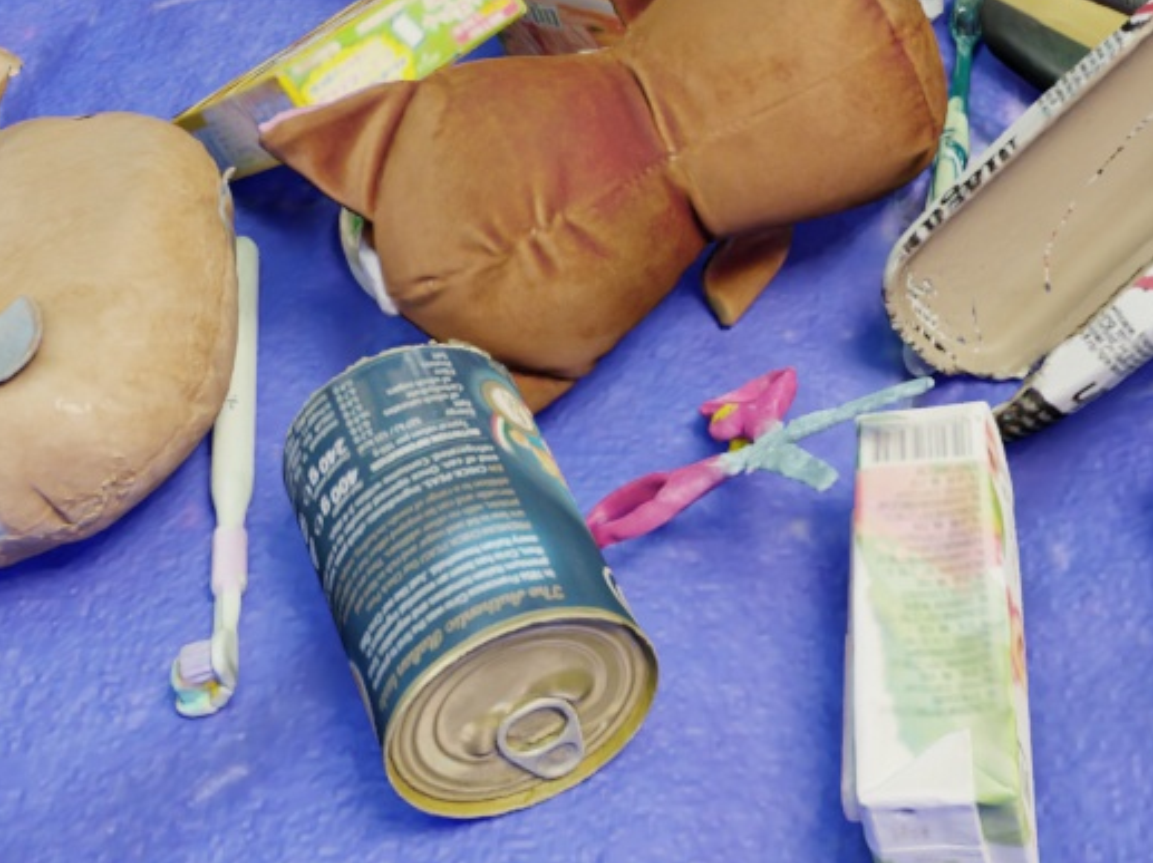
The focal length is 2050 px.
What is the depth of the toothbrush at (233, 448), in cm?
65.1
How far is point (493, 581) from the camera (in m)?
0.526
